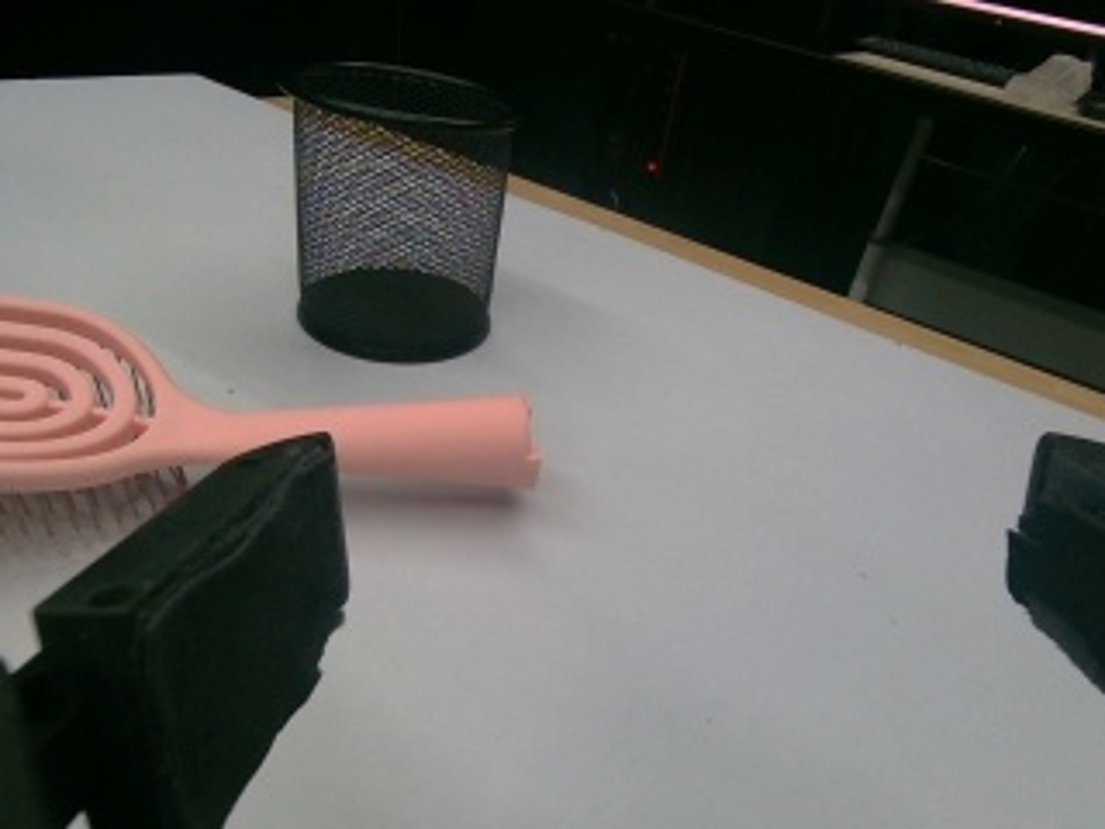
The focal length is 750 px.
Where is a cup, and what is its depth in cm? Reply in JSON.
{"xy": [398, 208], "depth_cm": 27.4}
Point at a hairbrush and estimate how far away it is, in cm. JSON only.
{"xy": [146, 405], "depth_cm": 21.2}
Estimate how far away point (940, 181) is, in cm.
160.3
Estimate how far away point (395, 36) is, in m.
1.406
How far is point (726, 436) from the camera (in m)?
0.306
